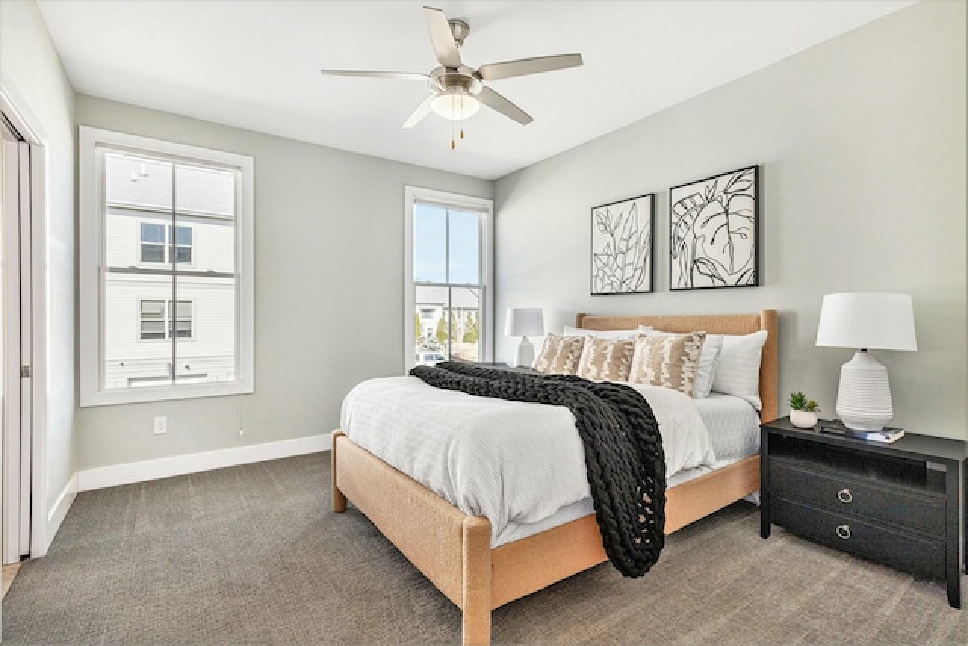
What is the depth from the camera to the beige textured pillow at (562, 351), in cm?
352.7
